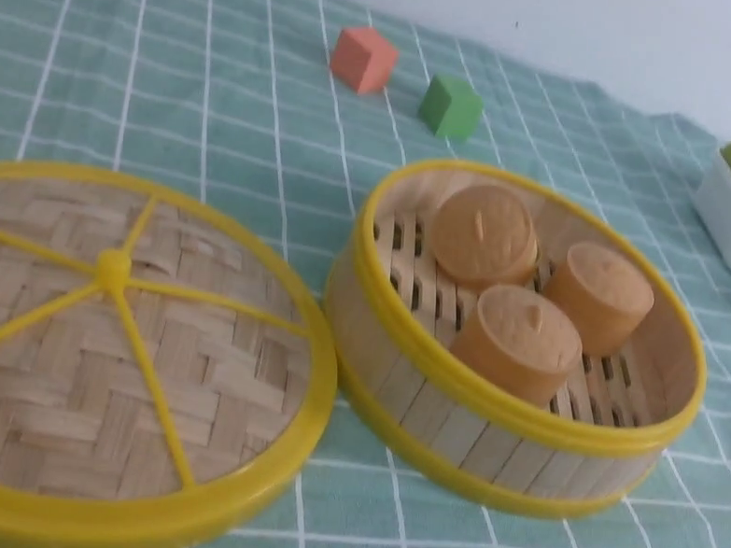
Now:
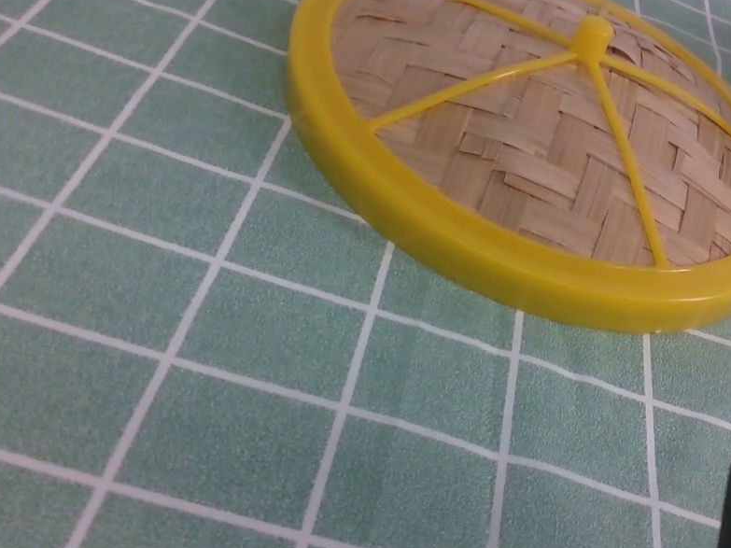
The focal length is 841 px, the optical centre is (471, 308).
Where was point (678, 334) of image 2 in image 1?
[217, 539]
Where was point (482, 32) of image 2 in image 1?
[2, 273]
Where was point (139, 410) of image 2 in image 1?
out of view
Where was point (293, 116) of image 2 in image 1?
out of view
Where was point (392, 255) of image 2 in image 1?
out of view
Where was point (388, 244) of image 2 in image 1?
out of view
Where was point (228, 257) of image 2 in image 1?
out of view
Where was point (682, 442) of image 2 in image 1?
out of view
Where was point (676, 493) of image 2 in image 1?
out of view
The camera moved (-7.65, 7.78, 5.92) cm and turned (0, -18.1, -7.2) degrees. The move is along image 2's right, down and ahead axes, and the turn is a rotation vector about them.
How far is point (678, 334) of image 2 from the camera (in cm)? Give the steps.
Match in image 1: (217, 539)
Lens distortion: small
With the camera's turn undone = (217, 539) rotated by (0, 18.1, 7.2) degrees = (464, 512)
Parallax in x = 464 - 678 = -214 px
Pixels from centre = 464 - 471 = -7 px
Depth = (focal length * move right - pixels from centre * move ahead) / parallax = (841 * (-7.65) - (-7) * 5.92) / (-214) = (-6433.65 - (-41.44)) / (-214) = -6392.21 / (-214) = 29.9 cm
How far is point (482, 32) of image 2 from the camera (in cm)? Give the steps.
Match in image 1: (2, 273)
Lens distortion: small
With the camera's turn undone = (2, 273) rotated by (0, 18.1, 7.2) degrees = (313, 240)
Parallax in y = 240 - 32 = 208 px
Pixels from centre = 240 - 308 = -68 px
Depth = (focal length * move down - pixels from centre * move ahead) / parallax = (841 * 7.78 - (-68) * 5.92) / 208 = (6542.98 - (-402.56)) / 208 = 6945.54 / 208 = 33.4 cm
